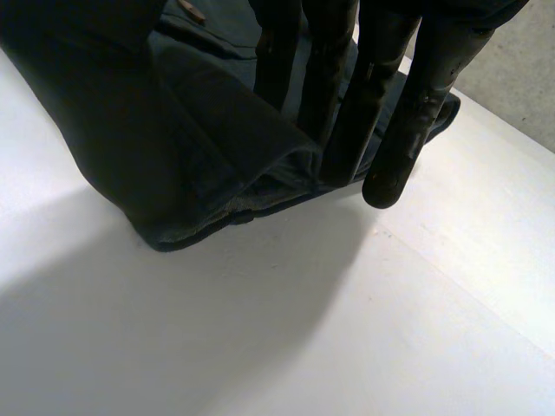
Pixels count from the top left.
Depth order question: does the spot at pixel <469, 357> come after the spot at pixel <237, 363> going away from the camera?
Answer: Yep
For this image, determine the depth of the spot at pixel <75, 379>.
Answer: 16.1 centimeters
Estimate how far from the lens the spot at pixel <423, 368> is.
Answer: 22.7 centimeters
